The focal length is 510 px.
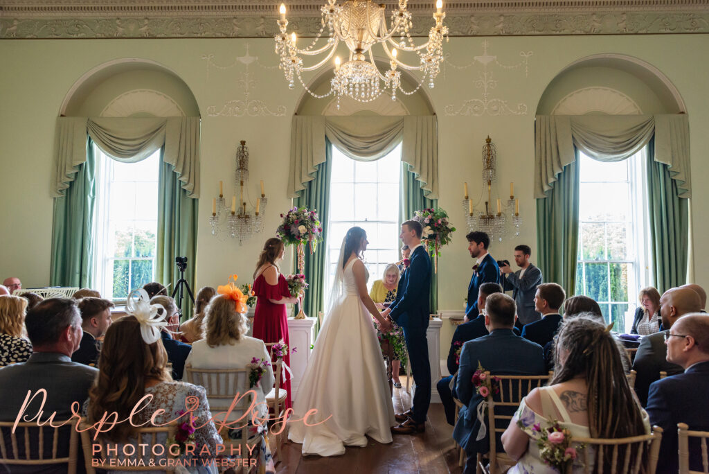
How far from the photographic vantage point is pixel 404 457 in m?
3.73

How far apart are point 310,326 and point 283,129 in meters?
2.59

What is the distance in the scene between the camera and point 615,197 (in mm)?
6941

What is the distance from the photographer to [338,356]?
13.0ft

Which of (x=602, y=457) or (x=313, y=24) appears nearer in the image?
(x=602, y=457)

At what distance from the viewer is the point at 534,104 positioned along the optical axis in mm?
6445

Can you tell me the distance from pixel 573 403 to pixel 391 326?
11.0 ft

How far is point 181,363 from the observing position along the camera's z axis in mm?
3104

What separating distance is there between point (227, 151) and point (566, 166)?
441 centimetres

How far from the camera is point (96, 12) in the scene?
259 inches

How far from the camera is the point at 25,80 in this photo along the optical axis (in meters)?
6.65

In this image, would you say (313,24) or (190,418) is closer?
(190,418)

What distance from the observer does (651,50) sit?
6.42m

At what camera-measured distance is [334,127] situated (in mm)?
6609

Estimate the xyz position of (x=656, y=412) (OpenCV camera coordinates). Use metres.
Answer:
(1.26, 0.73, 2.12)

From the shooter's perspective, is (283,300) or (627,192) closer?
(283,300)

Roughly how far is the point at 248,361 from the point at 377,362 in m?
1.37

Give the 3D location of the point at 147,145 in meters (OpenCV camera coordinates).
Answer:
(-2.75, -1.21, 6.70)

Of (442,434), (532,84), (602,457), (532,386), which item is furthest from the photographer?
(532,84)

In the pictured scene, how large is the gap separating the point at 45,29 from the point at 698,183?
863cm

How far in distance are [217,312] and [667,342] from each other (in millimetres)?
2321

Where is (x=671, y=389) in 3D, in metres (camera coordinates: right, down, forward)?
(1.31, 0.63, 2.09)

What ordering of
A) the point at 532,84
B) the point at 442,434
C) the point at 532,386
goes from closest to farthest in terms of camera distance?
the point at 532,386
the point at 442,434
the point at 532,84
